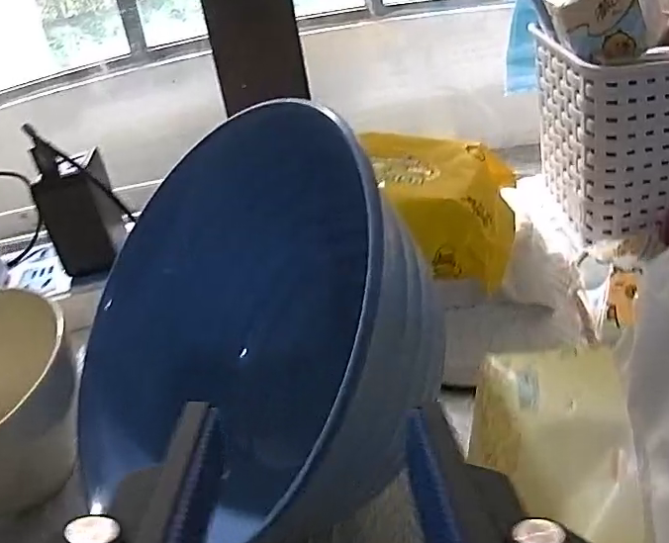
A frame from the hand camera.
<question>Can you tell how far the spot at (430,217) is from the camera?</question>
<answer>approximately 29 cm</answer>
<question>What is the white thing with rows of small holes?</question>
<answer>A plastic basket</answer>
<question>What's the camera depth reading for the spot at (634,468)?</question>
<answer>approximately 15 cm</answer>
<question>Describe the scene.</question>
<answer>A gripper's two jaws are around the side of a tilted blue bowl. Around it are a yellow plastic package, a white basket holding some items, a pale container and a black device with a cable. Windows run along the back.</answer>
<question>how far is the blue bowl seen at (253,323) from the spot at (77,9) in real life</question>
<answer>approximately 184 cm</answer>
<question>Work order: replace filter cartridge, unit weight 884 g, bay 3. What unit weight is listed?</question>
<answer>The listed unit weight is 884 g.</answer>
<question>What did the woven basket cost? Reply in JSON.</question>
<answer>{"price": null, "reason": "The photo doesn't show what the basket cost."}</answer>
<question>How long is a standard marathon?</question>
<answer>A standard marathon is about 42.2 kilometres long.</answer>
